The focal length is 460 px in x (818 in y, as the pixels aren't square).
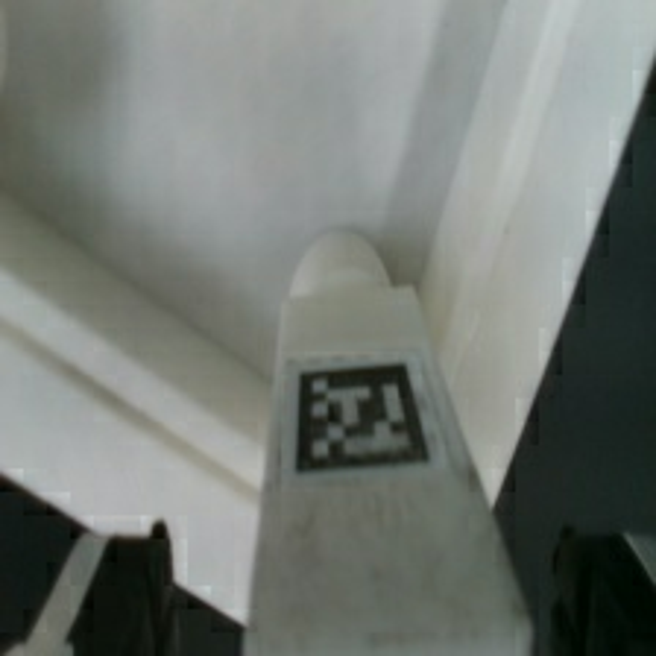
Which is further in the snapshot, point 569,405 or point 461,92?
point 569,405

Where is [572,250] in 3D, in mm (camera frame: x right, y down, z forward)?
(59, -10, 114)

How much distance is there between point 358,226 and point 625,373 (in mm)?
94

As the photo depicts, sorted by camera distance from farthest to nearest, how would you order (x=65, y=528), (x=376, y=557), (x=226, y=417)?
(x=65, y=528), (x=226, y=417), (x=376, y=557)

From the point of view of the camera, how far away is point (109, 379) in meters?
0.110

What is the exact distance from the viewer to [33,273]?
111mm

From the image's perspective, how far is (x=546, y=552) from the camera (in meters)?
0.163

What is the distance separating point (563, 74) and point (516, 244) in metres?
0.024

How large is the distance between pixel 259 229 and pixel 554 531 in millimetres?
117

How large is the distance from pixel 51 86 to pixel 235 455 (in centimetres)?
7.3

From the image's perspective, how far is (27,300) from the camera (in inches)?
4.16

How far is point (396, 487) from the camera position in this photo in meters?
0.065

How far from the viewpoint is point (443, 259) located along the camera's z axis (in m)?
0.128

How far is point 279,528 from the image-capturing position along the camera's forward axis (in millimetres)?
61

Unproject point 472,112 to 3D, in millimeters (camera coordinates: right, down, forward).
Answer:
(40, -33, 131)

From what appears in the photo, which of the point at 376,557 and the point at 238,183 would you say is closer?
the point at 376,557

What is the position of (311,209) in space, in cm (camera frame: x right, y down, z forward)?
(-0.6, -1.8, 13.3)

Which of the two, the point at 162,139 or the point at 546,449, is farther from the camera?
the point at 546,449

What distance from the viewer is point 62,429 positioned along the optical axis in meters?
0.111

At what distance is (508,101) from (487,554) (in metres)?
0.077

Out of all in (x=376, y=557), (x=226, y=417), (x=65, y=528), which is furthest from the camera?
(x=65, y=528)

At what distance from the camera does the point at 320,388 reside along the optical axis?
8.2cm

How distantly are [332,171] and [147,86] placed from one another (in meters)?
0.051
